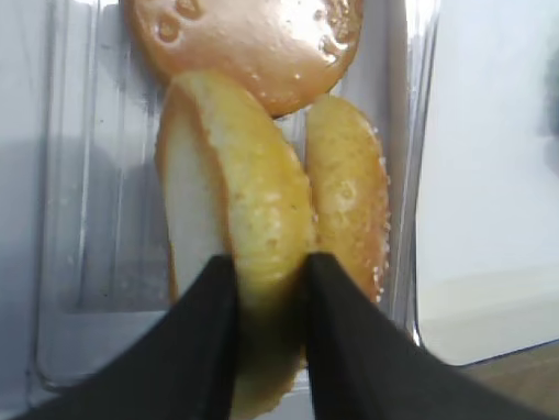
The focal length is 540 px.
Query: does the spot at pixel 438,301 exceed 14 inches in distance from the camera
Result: no
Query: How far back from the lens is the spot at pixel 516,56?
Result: 10.9 inches
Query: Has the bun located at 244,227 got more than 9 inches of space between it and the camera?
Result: no
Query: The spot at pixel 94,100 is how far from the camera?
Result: 7.9 inches
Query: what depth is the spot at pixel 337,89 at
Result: 9.3 inches
